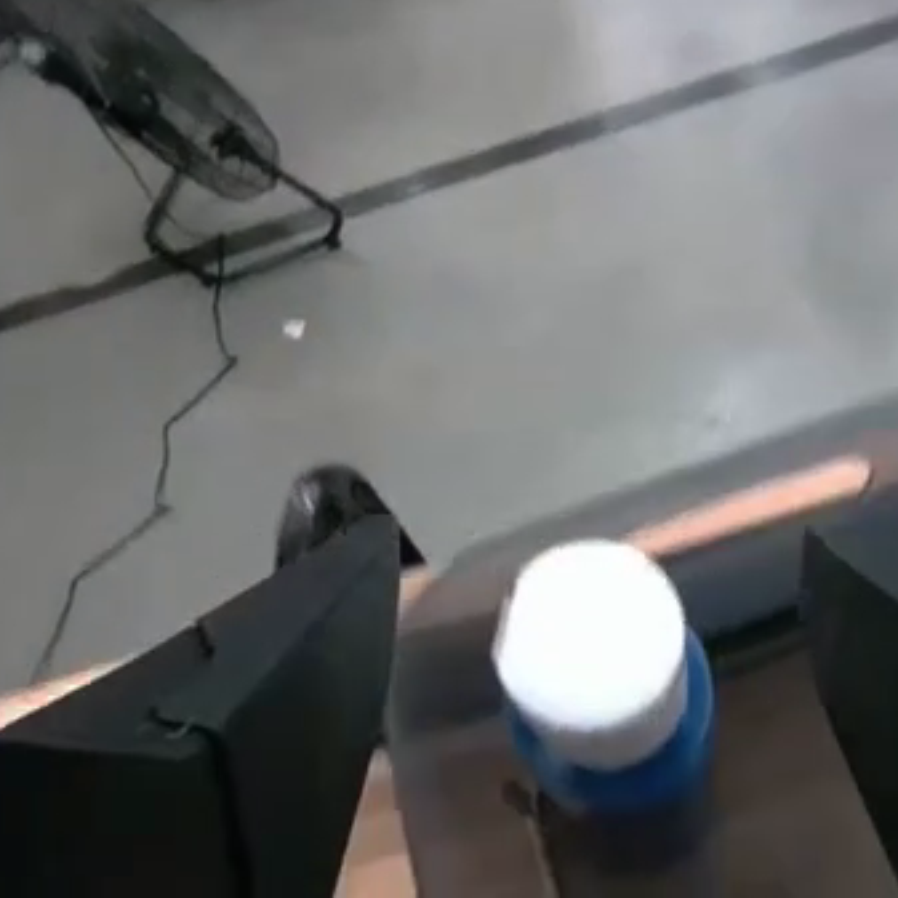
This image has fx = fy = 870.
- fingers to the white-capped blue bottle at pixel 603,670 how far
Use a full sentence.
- The separation between the fingertips and the white-capped blue bottle at pixel 603,670 measures 15 mm.
